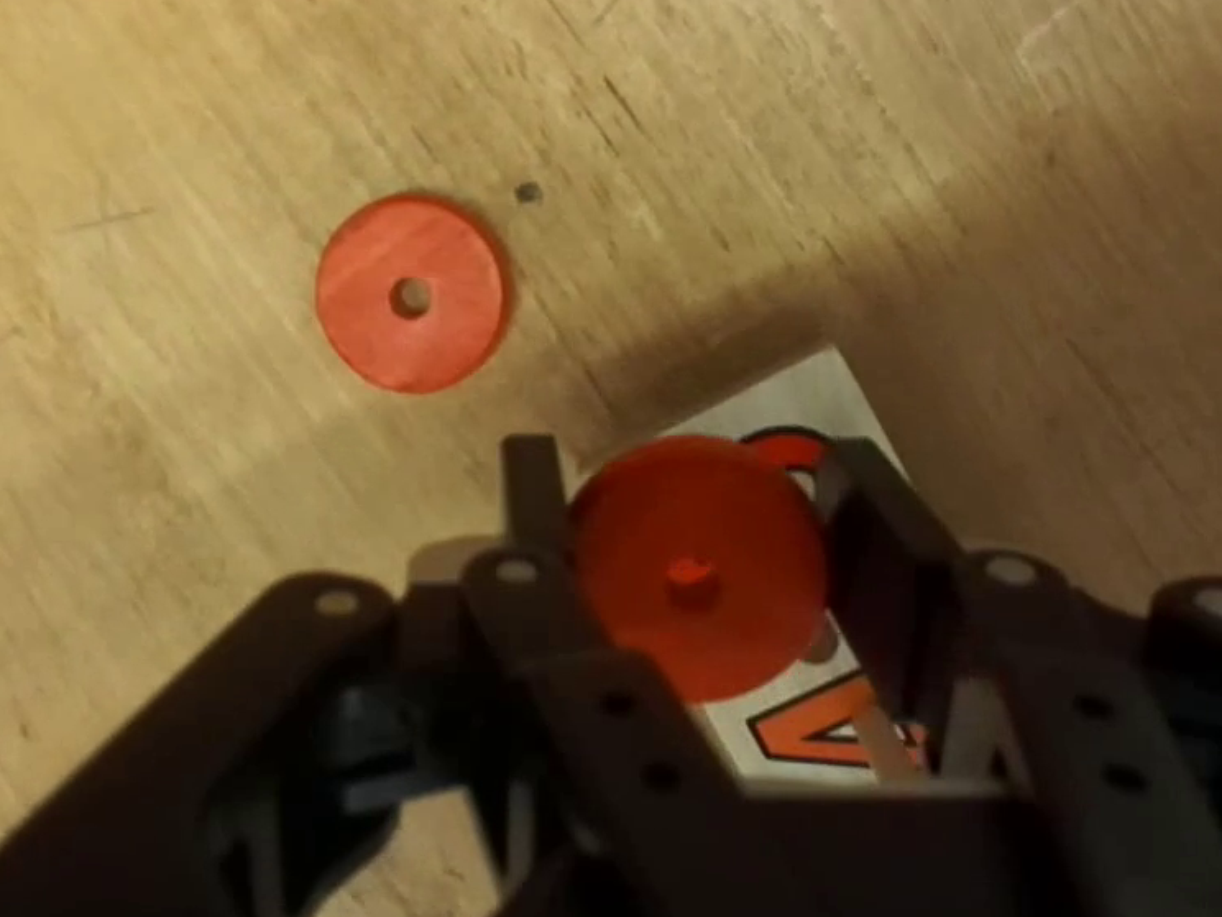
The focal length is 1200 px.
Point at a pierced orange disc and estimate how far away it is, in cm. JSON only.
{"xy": [414, 299], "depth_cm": 23.0}
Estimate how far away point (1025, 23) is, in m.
0.212
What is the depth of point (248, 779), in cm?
9.5
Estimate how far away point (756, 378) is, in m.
0.223
